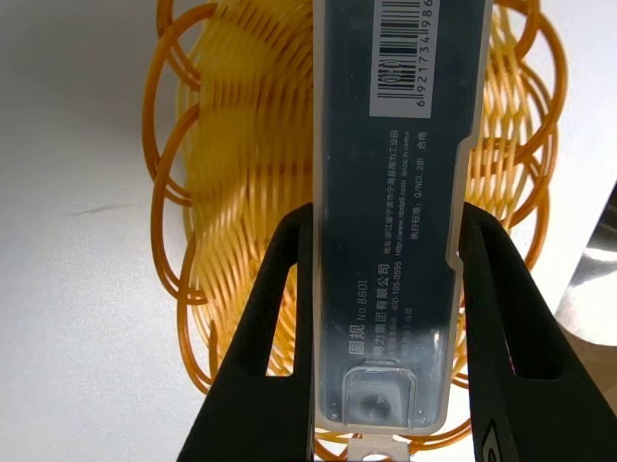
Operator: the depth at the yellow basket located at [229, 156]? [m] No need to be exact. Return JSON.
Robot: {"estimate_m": 0.16}
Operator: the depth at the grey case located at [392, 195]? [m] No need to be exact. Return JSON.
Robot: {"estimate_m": 0.11}
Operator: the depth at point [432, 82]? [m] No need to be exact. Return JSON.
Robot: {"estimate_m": 0.10}
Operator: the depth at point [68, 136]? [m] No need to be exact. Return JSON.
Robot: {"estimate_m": 0.18}
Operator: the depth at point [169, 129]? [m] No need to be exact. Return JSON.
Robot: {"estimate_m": 0.18}
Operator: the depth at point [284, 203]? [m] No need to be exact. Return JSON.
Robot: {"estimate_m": 0.16}
